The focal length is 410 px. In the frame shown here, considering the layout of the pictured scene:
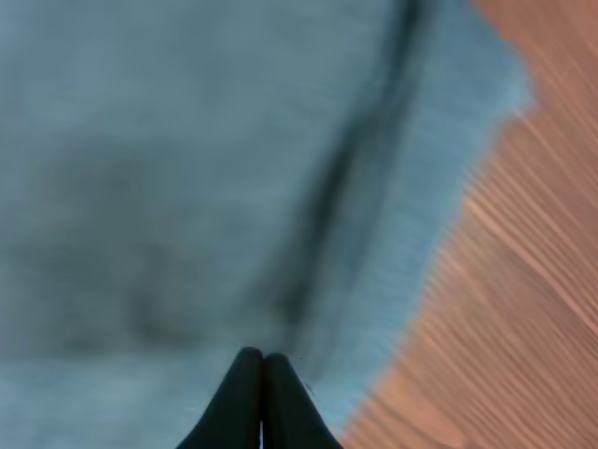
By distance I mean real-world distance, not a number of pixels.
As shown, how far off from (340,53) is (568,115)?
0.395 ft

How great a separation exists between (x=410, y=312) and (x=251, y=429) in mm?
160

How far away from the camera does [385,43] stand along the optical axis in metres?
0.181

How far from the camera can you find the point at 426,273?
0.207 m

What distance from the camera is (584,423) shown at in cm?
24.4

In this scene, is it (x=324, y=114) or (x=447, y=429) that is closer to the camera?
(x=324, y=114)

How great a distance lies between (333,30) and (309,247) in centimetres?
9.4

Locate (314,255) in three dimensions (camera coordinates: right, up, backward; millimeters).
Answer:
(7, -14, -187)

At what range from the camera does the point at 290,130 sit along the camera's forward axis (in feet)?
0.574

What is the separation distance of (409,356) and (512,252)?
0.075 m

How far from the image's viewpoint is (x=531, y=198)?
0.212 meters

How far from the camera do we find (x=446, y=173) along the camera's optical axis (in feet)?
0.657

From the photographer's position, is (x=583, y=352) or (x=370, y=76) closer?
(x=370, y=76)

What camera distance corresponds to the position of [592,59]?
0.206 meters

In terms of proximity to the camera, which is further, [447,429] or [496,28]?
[447,429]

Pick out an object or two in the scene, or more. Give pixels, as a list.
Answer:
- blurred denim [115, 188]

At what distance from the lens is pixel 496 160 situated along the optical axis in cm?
20.5

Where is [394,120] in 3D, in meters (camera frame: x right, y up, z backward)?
(0.043, 0.048, -0.189)
